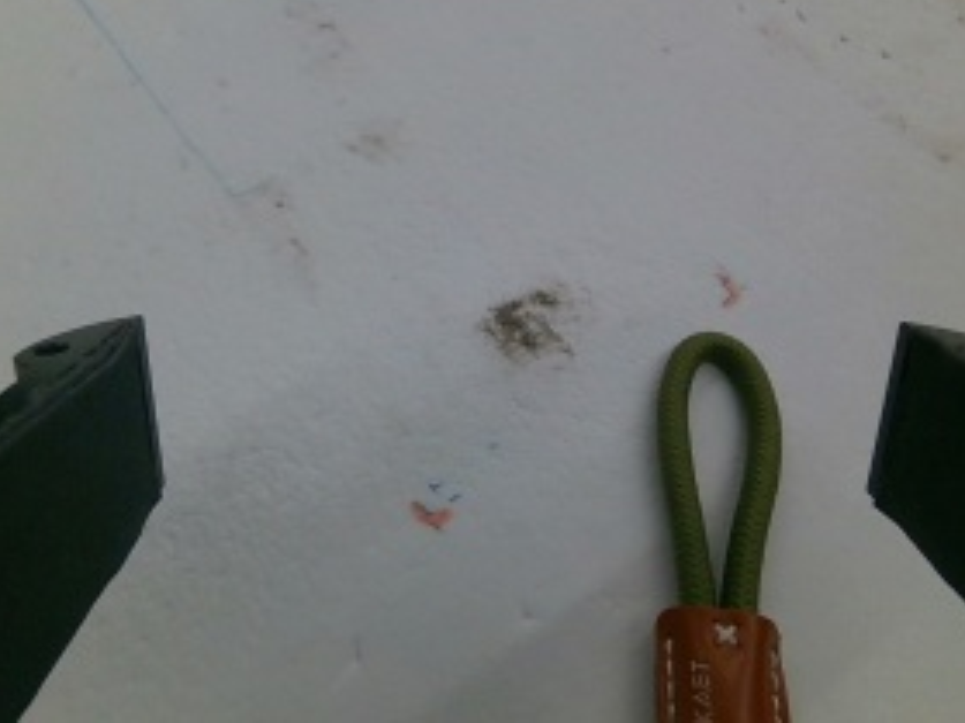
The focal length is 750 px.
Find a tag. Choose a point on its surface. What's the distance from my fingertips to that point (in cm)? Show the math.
Where the fingertips would meet: at (503, 358), depth: about 11.4 cm
Tag: at (717, 655), depth: about 14.1 cm
Ahead = object depth - fingertip depth = 14.1 - 11.4 = 2.7 cm
Right of the fingertips: about 4.3 cm
Down from the fingertips: about 5.8 cm
Straight-line distance = sqrt(ahead^2 + right^2 + down^2) = sqrt(2.7^2 + 4.3^2 + 5.8^2) = 7.7 cm
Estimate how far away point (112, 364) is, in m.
0.082
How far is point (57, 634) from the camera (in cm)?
7.0
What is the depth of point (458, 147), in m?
0.225
